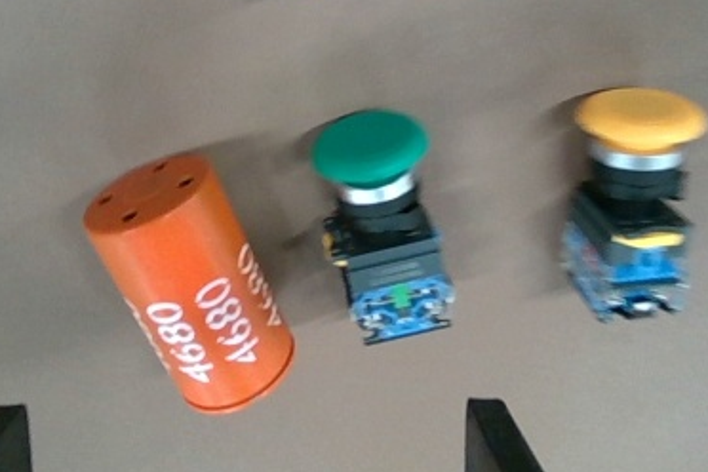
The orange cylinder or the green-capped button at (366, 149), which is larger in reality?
orange cylinder

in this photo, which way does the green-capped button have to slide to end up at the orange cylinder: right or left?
left

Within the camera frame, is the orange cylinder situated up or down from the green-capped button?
down

